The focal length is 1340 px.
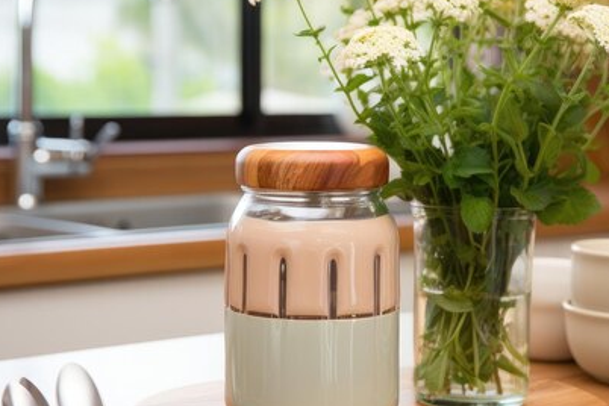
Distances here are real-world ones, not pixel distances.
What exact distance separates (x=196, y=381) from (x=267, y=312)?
35 cm

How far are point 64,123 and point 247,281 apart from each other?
2.16m

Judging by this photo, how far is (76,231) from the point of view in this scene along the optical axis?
2.64 m

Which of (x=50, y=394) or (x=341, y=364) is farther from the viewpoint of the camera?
(x=50, y=394)

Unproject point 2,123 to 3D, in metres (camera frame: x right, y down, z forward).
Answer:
(-0.68, -0.18, 3.03)

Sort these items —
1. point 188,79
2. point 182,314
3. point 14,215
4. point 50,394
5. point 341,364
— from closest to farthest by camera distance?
point 341,364, point 50,394, point 182,314, point 14,215, point 188,79

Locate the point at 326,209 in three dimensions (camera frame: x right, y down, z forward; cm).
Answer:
(2, 1, 105)

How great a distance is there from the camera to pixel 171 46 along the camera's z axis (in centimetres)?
336

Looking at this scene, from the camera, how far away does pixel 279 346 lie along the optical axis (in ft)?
3.42

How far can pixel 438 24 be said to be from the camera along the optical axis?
1.09 meters

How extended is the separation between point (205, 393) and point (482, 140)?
0.34 meters

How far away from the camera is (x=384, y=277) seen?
107 cm

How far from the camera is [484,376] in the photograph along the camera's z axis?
1.18m

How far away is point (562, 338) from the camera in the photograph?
144cm

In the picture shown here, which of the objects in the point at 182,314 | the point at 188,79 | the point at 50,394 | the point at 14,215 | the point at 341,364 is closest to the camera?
the point at 341,364

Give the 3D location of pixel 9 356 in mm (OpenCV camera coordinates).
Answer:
(-470, 246, 2158)

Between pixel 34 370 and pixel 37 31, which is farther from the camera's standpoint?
pixel 37 31

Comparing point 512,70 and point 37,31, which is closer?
point 512,70

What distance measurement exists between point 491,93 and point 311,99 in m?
2.33

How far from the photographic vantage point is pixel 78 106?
3207 millimetres

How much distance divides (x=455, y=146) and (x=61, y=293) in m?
1.20

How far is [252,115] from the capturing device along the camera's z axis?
11.3 feet

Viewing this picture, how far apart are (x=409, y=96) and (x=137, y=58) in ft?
7.34
